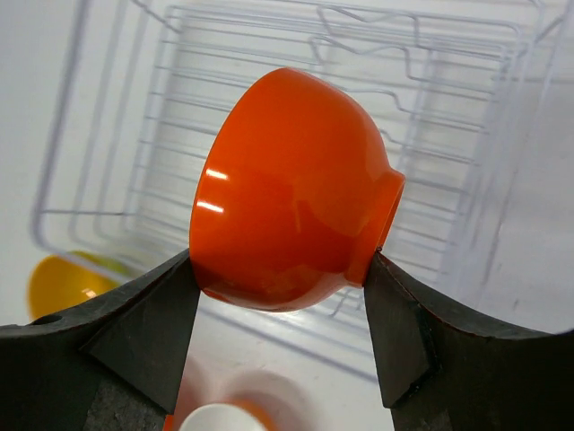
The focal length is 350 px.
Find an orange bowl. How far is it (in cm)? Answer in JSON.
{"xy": [300, 189], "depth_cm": 11.5}
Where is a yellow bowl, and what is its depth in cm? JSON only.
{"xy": [60, 285], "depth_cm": 42.8}
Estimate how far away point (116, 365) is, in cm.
8.0
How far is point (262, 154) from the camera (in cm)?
11.4
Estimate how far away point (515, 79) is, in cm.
32.6
